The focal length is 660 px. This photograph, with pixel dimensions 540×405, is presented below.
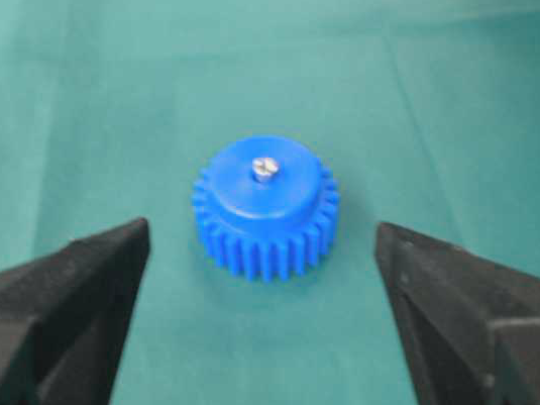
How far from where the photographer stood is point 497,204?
1.257 feet

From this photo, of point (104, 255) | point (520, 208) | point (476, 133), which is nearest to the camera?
point (104, 255)

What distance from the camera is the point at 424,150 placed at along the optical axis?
1.353 feet

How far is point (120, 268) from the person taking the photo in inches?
5.05

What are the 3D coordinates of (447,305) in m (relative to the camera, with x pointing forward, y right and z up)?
(0.110, 0.030, -0.017)

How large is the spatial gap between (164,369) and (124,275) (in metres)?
0.203

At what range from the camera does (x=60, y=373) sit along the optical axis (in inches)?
4.78

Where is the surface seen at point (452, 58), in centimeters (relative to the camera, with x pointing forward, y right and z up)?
(46.8, 13.0, 10.2)

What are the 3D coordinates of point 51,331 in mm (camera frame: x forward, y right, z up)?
(96, -32, -19)

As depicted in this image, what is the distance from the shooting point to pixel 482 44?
1.562 ft

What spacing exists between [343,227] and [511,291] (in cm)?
27.0

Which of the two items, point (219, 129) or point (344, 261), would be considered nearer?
point (344, 261)

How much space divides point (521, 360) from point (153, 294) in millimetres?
284

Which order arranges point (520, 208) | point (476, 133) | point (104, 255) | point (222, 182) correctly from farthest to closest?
point (476, 133), point (520, 208), point (222, 182), point (104, 255)

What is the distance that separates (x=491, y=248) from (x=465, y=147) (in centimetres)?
7.8

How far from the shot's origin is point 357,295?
1.139 feet

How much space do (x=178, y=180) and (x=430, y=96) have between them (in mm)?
179

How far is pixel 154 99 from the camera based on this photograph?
0.449 metres

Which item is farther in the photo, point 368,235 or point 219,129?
point 219,129

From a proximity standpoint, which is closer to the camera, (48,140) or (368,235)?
(368,235)

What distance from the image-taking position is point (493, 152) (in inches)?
16.13

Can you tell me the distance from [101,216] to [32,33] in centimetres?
19.5

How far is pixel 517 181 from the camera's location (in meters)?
0.394
